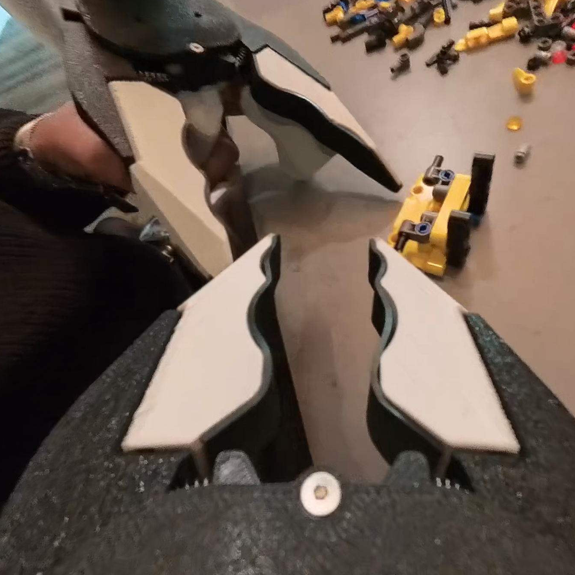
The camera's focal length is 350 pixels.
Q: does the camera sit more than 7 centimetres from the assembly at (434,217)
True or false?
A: true
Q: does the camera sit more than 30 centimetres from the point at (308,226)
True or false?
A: false
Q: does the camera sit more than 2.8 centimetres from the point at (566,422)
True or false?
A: true
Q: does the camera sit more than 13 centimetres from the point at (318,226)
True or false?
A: true
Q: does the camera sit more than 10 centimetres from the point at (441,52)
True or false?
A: true
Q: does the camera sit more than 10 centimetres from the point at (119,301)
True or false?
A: true
